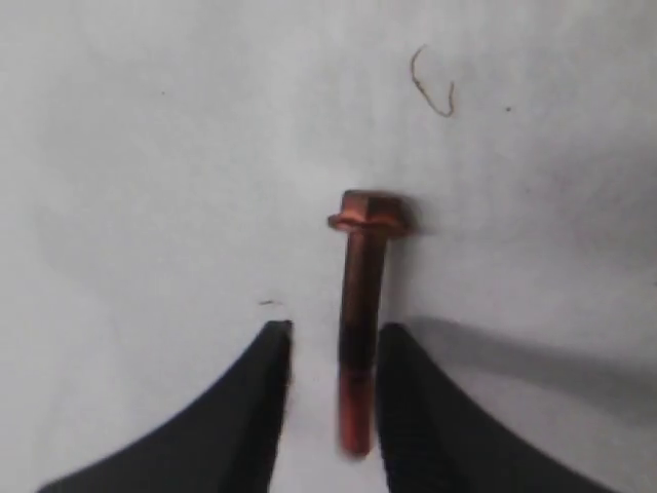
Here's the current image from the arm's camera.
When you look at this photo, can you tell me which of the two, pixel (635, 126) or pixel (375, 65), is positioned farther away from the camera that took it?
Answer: pixel (375, 65)
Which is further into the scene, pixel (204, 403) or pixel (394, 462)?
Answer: pixel (394, 462)
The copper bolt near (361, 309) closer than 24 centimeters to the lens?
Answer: yep
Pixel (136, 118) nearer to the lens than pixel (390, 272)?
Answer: nope
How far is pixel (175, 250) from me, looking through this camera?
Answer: about 17.4 centimeters
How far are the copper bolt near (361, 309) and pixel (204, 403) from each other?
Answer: about 4.7 centimeters
